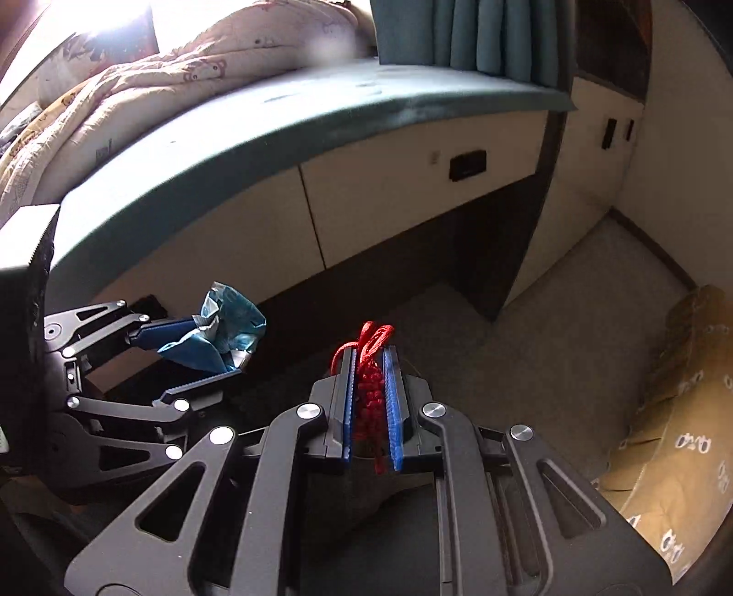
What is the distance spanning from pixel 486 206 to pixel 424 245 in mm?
230

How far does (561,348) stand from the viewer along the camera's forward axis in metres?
0.827

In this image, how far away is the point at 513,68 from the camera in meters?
0.322

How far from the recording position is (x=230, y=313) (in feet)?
0.528

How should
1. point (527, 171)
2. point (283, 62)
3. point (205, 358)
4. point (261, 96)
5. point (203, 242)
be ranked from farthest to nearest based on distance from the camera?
point (283, 62) > point (527, 171) > point (261, 96) > point (203, 242) > point (205, 358)

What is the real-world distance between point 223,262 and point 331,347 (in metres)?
0.710

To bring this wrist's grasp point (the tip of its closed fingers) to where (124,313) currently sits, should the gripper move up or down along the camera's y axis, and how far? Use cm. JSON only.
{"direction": "up", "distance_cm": 2.1}

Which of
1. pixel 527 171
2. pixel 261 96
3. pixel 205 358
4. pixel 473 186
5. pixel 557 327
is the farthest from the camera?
pixel 557 327

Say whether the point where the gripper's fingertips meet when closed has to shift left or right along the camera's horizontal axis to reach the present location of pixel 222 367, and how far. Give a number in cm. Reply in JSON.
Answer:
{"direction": "left", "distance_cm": 8.6}

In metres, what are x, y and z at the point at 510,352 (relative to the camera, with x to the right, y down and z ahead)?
(0.480, 0.208, 0.852)

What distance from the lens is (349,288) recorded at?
790 millimetres

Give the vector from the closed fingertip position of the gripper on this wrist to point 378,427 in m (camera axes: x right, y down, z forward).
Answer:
(0.003, 0.014, -0.033)

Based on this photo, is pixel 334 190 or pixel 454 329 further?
pixel 454 329

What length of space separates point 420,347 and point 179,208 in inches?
32.94

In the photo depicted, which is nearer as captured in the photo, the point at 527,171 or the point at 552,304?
the point at 527,171

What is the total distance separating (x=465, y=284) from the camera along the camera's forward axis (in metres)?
0.976

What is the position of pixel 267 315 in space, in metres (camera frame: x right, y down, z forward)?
(-0.251, 0.061, 0.681)

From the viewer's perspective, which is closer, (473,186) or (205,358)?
(205,358)

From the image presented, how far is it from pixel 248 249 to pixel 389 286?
0.662 meters

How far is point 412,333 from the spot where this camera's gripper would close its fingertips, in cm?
83.0

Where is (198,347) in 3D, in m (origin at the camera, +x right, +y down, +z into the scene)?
(-0.096, 0.032, 0.137)

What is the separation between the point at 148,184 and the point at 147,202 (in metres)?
0.024

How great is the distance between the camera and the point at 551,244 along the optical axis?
0.794 metres

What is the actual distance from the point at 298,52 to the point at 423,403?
779 millimetres

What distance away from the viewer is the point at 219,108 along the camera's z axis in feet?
1.071

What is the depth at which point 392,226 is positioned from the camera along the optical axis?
1.164ft

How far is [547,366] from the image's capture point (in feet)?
2.618
